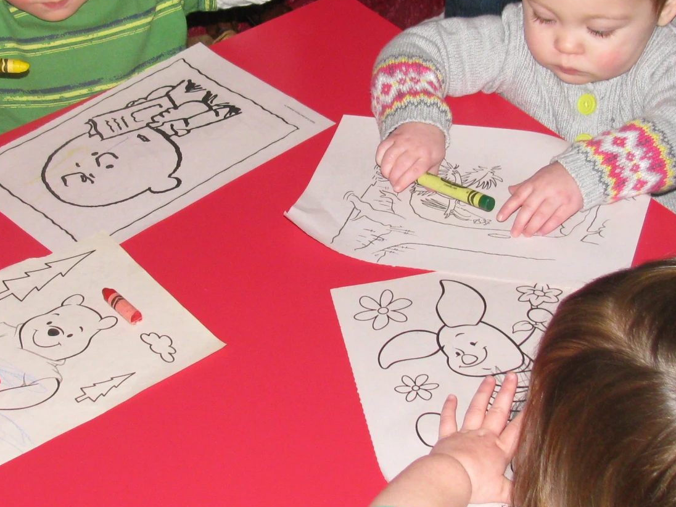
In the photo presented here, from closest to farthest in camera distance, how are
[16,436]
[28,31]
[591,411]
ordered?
[591,411], [16,436], [28,31]

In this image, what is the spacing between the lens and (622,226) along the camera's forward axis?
1.14 metres

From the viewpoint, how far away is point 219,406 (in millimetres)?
954

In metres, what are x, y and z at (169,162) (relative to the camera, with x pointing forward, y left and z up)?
(1.21, 0.17, 0.09)

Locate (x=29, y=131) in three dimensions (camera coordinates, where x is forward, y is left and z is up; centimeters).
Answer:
(126, 34, 14)

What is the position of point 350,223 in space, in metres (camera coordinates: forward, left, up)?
(1.13, -0.01, 0.03)

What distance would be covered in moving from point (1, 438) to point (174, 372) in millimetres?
153

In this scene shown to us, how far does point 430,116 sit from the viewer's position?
1.21 meters

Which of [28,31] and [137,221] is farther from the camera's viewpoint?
[28,31]

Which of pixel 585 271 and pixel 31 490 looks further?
pixel 585 271

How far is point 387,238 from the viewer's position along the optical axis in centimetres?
112

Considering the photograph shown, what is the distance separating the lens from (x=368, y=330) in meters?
1.02

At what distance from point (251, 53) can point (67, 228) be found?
0.35m

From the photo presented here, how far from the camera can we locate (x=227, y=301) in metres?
1.05

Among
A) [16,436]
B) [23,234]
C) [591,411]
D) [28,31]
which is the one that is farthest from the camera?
[28,31]

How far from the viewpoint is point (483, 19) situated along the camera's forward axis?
1.37 m

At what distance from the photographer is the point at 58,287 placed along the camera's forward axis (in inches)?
41.8

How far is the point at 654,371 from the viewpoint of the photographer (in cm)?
77

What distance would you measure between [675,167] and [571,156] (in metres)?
0.12

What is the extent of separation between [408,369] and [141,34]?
74 centimetres

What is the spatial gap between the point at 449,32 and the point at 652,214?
0.32m

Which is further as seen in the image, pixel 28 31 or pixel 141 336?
pixel 28 31

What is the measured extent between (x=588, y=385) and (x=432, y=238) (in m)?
0.35
